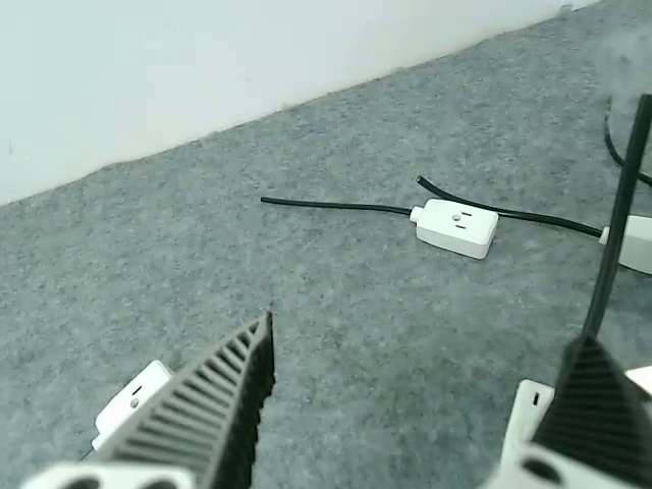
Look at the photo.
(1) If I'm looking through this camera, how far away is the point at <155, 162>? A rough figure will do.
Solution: 18 inches
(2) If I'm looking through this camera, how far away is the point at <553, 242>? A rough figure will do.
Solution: 12 inches
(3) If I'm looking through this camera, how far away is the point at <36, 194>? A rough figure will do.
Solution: 18 inches
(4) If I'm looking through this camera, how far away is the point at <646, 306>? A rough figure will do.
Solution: 11 inches
